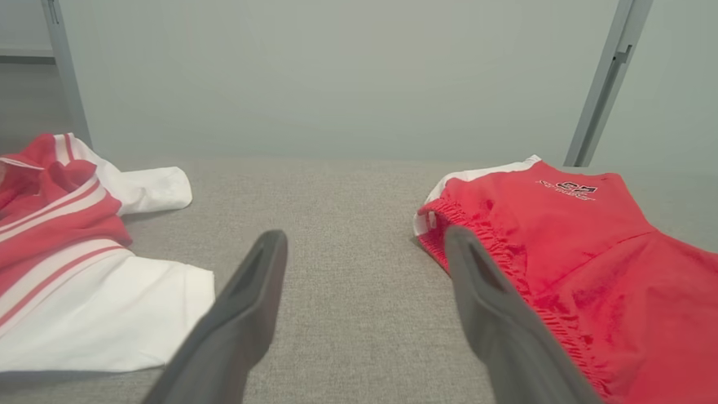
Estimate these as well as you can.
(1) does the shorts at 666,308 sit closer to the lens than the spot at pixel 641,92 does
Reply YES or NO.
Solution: YES
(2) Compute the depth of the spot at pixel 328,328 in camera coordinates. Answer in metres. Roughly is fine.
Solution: roughly 0.24m
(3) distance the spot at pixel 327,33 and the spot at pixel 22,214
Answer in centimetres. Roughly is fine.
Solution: roughly 54cm
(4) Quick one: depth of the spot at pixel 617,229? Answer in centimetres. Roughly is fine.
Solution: roughly 34cm
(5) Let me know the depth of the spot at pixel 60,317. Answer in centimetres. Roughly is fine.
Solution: roughly 21cm
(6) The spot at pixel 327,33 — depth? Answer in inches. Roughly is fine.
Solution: roughly 27in
